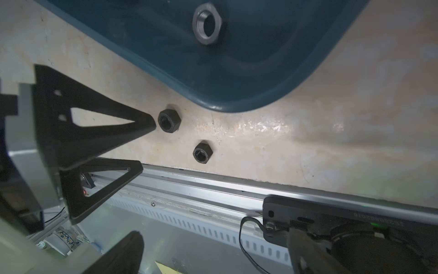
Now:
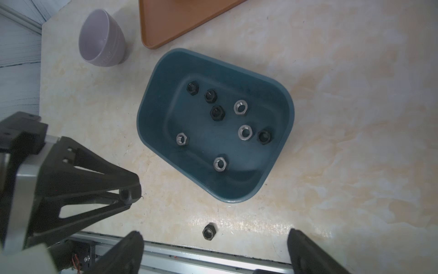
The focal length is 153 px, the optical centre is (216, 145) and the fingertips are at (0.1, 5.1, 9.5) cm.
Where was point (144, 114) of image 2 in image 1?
out of view
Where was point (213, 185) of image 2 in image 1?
[198, 81]
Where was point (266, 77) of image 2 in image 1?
out of view
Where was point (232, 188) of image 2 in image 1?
[235, 80]
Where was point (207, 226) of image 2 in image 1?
[199, 145]
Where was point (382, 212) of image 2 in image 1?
out of view
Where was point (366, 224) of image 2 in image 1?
out of view
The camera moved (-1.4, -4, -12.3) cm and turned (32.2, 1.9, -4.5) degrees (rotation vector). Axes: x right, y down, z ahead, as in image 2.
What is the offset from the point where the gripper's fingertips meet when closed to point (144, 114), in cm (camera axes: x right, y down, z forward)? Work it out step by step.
Match in image 1: out of view, so can't triangulate
Depth ≈ 28.8 cm
Right of the camera ≈ -13.5 cm
Down from the camera ≈ -5.4 cm
Offset = (right, down, depth) − fingertips = (-13.5, -5.4, 28.8) − (0.1, 5.1, 9.5) = (-13.6, -10.5, 19.3) cm
Between the fingers? no
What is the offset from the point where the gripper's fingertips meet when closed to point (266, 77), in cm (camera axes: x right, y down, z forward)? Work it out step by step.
Match in image 1: out of view, so can't triangulate
Depth ≈ 19.3 cm
Right of the camera ≈ 6.4 cm
Down from the camera ≈ -7.9 cm
Offset = (right, down, depth) − fingertips = (6.4, -7.9, 19.3) − (0.1, 5.1, 9.5) = (6.3, -13.0, 9.8) cm
Between the fingers? no
